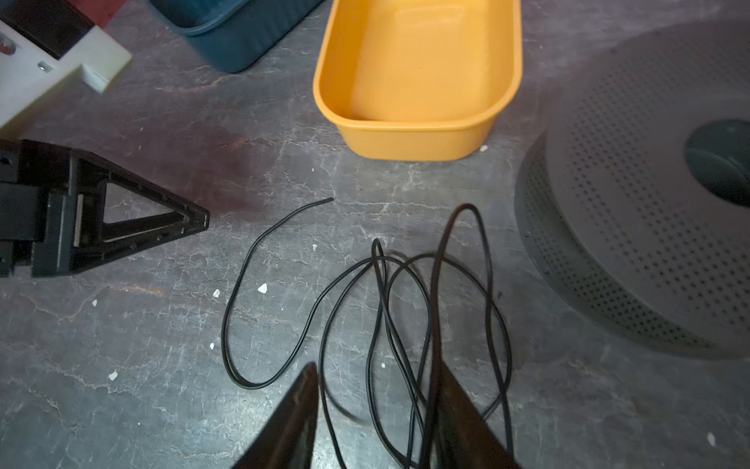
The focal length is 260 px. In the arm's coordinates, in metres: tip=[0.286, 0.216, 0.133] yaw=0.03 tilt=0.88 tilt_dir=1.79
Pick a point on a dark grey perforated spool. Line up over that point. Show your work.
Dark grey perforated spool: pixel (649, 183)
Going straight down, the gripper lands at: (402, 359)
Offset right in the picture ≈ 0.154 m
Offset up in the picture ≈ 0.089 m
Picture right, in the arm's axes = (cos(yaw), sin(yaw)) = (cos(0.03), sin(0.03)) = (1.000, 0.030)
Picture up, in the arm's axes = (-sin(yaw), cos(yaw)) = (-0.030, 1.000)
Move = offset right · picture right + offset up · picture up = 0.154 · (1.000, 0.030) + 0.089 · (-0.030, 1.000) = (0.151, 0.094) m
Goal = tip + move = (0.286, 0.216) + (0.151, 0.094) = (0.437, 0.310) m
Length of the move = √(0.151² + 0.094²) = 0.178 m
Lined up already (within 0.02 m)? 0.178 ≥ 0.02, so no
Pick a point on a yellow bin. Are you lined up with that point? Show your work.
Yellow bin: pixel (418, 142)
Going straight down, the gripper lands at: (402, 359)
Offset right in the picture ≈ 0.027 m
Offset up in the picture ≈ 0.151 m
Picture right, in the arm's axes = (cos(yaw), sin(yaw)) = (cos(0.03), sin(0.03)) = (1.000, 0.030)
Picture up, in the arm's axes = (-sin(yaw), cos(yaw)) = (-0.030, 1.000)
Move = offset right · picture right + offset up · picture up = 0.027 · (1.000, 0.030) + 0.151 · (-0.030, 1.000) = (0.022, 0.152) m
Goal = tip + move = (0.286, 0.216) + (0.022, 0.152) = (0.308, 0.368) m
Length of the move = √(0.022² + 0.152²) = 0.154 m
Lined up (within 0.02 m)? 0.154 ≥ 0.02, so no
